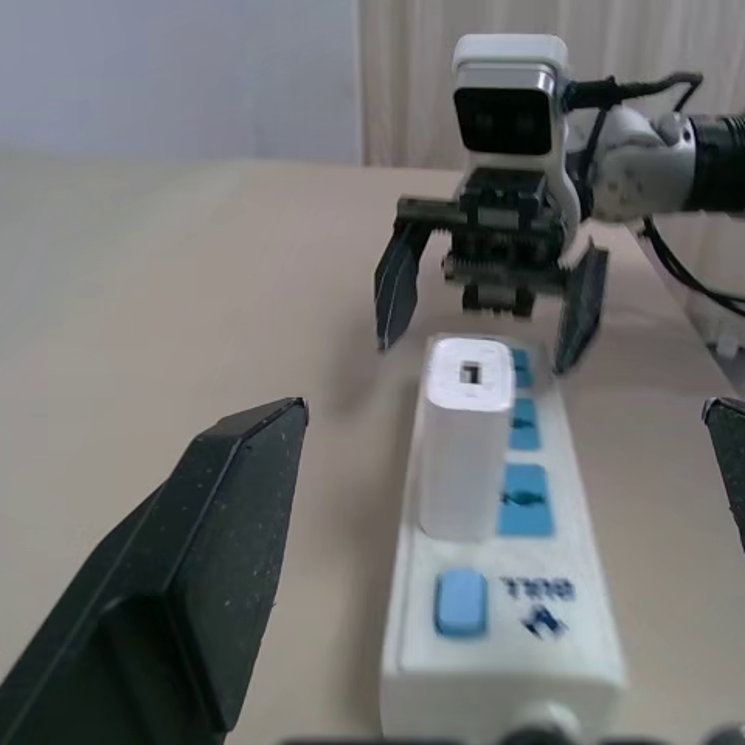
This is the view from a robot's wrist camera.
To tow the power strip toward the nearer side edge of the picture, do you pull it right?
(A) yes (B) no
(A)
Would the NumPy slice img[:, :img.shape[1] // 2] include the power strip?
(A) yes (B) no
(B)
